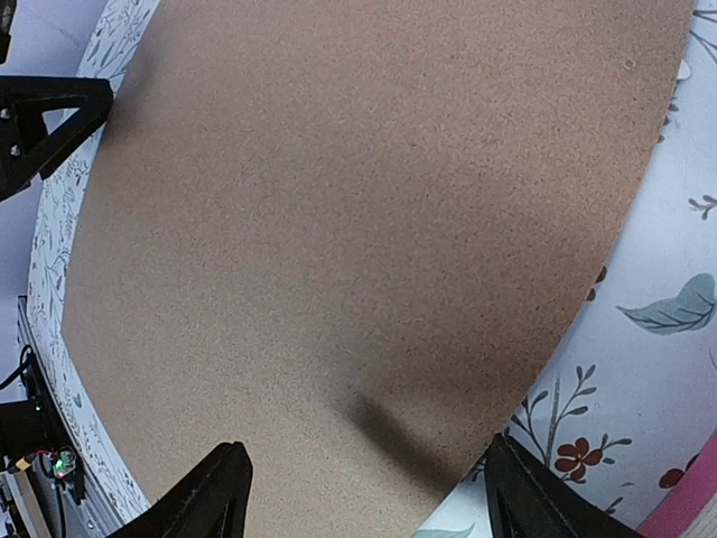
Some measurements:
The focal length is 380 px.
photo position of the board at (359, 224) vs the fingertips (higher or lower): higher
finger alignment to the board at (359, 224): 0.2 centimetres left; 4.8 centimetres up
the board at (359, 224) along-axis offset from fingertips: 5.1 centimetres
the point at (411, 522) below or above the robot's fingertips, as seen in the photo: below
